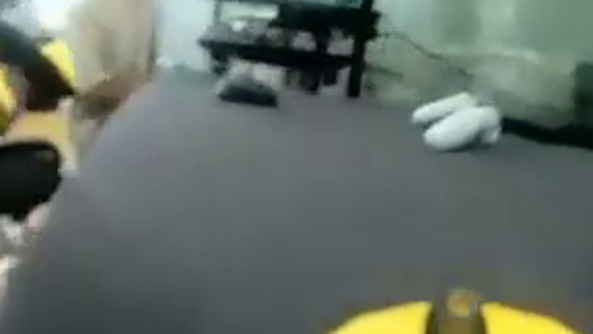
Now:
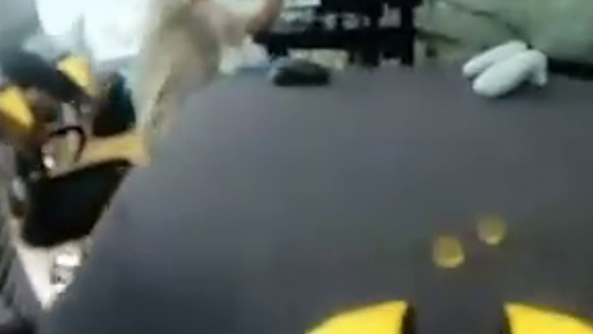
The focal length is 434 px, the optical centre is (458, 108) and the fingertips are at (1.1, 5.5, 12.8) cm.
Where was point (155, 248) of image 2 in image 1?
[115, 246]
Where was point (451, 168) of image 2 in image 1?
[411, 222]
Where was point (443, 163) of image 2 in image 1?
[403, 216]
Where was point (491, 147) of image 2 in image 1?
[448, 204]
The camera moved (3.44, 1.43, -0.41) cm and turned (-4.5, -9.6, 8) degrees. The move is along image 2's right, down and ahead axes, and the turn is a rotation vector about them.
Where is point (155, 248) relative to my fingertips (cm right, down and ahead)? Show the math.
Match in image 1: (115, 246)
Lens distortion: too large to triangulate
Depth ~ 19.5 cm
Right of the camera ~ -17.4 cm
Down from the camera ~ 8.1 cm
Offset = (right, down, depth) - fingertips = (-17.4, 8.1, 19.5) - (1.1, 5.5, 12.8) = (-18.5, 2.6, 6.7) cm
Between the fingers? no
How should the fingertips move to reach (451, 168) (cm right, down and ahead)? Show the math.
Match in image 1: (411, 222)
Lens distortion: small
Without the rotation = (411, 222) rotated by (4.5, 9.6, -8) degrees = (498, 186)
Disparity in x = 498 - 451 = 47 px
Pixels from centre = 498 - 458 = 40 px
Depth = (focal length * move right - pixels from centre * move ahead) / disparity = (434 * 3.44 - 40 * (-0.41)) / 47 = (1492.96 - (-16.4)) / 47 = 1509.36 / 47 = 32.1 cm
Right of the camera = (x - centre x) * depth / focal length = (451 - 458) * 32.1 / 434 = -0.5 cm
Down from the camera = (y - centre y) * depth / focal length = (168 - 108) * 32.1 / 434 = 4.4 cm
Offset = (right, down, depth) - fingertips = (-0.5, 4.4, 32.1) - (1.1, 5.5, 12.8) = (-1.6, -1.1, 19.3) cm
Between the fingers? no
